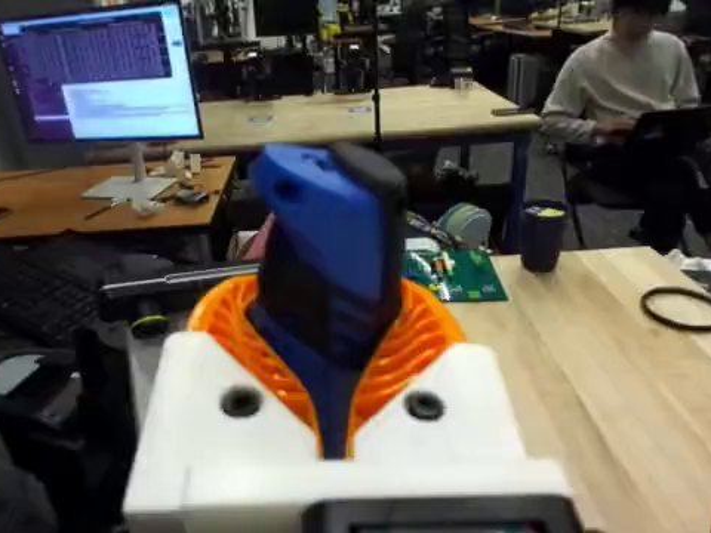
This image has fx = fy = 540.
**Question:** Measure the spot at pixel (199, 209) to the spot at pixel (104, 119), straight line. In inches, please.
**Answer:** 16 inches

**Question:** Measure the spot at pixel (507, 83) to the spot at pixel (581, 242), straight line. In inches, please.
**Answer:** 113 inches

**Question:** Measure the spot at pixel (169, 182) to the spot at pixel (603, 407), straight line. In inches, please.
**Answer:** 56 inches

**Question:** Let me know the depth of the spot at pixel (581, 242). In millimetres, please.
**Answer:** 2726 millimetres

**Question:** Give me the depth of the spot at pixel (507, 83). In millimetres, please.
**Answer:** 5110 millimetres

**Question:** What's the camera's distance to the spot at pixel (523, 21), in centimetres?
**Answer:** 512 centimetres

